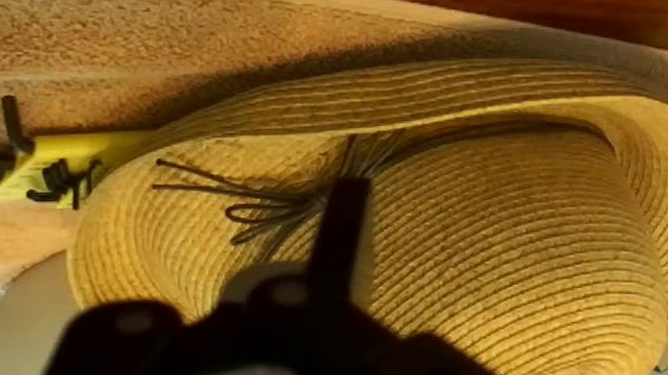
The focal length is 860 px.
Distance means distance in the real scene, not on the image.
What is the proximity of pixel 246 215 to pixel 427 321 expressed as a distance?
3.81 inches

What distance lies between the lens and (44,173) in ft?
1.214

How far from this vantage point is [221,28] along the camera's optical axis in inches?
12.06

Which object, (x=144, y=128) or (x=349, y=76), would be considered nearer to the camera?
(x=349, y=76)

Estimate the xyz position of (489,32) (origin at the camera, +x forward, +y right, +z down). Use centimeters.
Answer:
(32.5, 6.0, -6.0)

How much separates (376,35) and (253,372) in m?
0.218

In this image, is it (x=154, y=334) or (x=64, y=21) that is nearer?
(x=154, y=334)

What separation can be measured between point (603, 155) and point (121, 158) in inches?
8.18

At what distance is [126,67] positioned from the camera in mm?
324

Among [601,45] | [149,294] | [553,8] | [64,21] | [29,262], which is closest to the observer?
[64,21]

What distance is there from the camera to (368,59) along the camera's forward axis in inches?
13.00

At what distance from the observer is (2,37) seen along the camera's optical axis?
30.2 centimetres

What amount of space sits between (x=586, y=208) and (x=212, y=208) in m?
0.155

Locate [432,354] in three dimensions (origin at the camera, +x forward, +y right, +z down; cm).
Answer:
(9.7, 1.1, 1.8)

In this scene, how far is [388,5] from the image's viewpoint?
0.304 metres

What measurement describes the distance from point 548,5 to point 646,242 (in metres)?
0.111

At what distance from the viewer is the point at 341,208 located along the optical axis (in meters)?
0.143

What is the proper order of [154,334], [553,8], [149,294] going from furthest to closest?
1. [149,294]
2. [553,8]
3. [154,334]

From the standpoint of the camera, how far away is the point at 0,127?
36.1 cm

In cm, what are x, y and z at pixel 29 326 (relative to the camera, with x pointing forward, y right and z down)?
(51.2, -16.6, 7.6)

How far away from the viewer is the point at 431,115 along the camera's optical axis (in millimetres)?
295

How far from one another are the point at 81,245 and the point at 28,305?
15.1 centimetres
